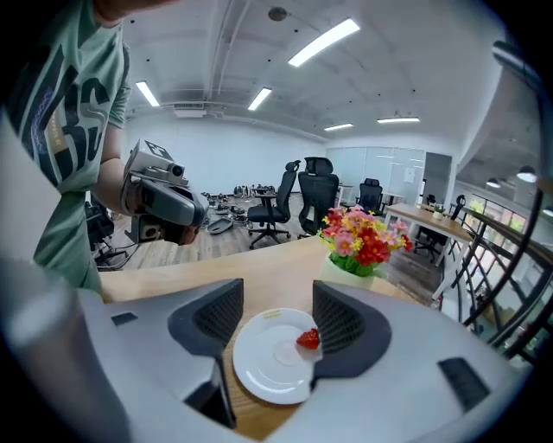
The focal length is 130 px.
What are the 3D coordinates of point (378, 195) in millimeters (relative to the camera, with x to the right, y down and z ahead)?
(2223, -451, 2400)

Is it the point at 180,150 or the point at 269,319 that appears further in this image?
the point at 180,150

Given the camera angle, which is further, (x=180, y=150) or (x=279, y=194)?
(x=180, y=150)

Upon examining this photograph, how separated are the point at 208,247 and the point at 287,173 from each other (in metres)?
1.492

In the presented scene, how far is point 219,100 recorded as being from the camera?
3067 millimetres

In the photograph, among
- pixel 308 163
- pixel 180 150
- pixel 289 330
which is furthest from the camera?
pixel 180 150

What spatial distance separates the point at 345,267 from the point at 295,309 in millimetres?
128

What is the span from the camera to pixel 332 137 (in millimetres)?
5320

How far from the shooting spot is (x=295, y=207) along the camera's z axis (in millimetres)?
3807

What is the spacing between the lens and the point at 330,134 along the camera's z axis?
5.254 metres

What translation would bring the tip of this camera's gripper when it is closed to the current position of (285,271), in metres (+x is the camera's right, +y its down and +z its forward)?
(0.031, 0.096, 0.228)

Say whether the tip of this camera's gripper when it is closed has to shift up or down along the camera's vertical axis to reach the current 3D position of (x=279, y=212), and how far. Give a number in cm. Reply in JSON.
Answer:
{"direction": "up", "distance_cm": 10.0}

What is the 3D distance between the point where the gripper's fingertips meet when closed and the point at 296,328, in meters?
0.172

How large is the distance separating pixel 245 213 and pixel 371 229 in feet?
9.483

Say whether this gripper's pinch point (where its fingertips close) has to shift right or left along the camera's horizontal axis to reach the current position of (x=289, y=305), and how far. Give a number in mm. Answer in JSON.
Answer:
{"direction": "right", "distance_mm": 34}

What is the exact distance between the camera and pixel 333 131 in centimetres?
513.9

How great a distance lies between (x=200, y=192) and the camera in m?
4.156

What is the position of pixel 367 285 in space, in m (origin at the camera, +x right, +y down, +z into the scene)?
(0.183, 0.141, 0.213)

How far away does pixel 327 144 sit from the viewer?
219.33 inches

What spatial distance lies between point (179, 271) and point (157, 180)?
0.878 ft

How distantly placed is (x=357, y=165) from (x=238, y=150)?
4613mm

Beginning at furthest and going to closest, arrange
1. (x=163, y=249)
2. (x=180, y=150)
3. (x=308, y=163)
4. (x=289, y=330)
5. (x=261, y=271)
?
1. (x=180, y=150)
2. (x=163, y=249)
3. (x=308, y=163)
4. (x=261, y=271)
5. (x=289, y=330)

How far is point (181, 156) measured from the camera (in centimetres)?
353.6

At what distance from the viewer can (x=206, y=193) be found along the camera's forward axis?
13.656ft

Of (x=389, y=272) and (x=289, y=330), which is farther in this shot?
(x=389, y=272)

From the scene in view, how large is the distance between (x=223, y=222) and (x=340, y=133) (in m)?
5.923

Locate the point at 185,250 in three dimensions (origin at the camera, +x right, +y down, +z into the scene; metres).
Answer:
(-1.227, 0.465, 1.512)
